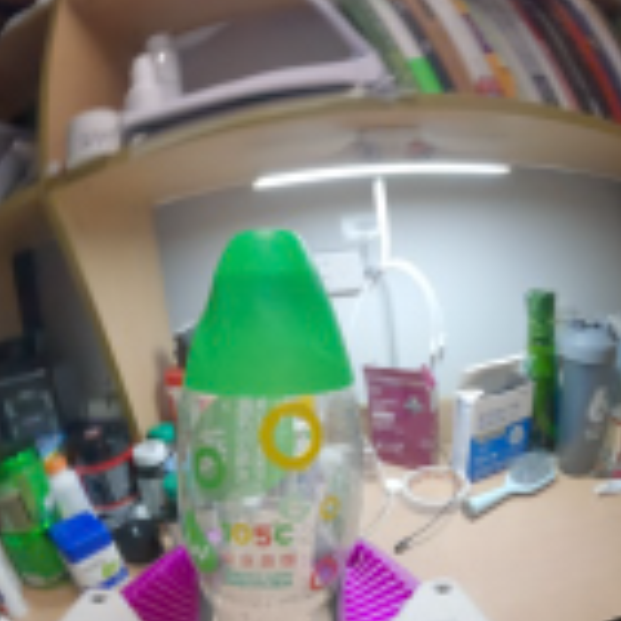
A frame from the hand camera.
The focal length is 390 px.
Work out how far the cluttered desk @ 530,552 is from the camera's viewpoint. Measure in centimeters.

30.9

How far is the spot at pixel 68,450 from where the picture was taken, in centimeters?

42.9

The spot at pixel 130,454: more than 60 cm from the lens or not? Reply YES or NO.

NO.

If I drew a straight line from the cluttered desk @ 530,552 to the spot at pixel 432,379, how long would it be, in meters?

0.264

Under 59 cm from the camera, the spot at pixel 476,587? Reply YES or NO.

YES.

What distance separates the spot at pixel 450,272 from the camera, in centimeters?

70.0

